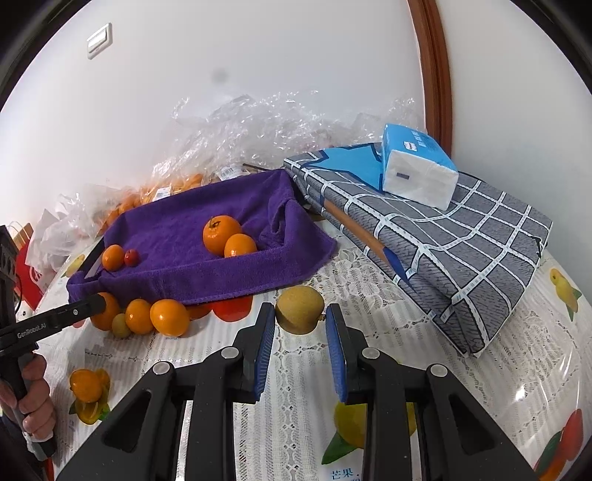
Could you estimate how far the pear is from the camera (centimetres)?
11.0 cm
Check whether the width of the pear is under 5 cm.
Yes
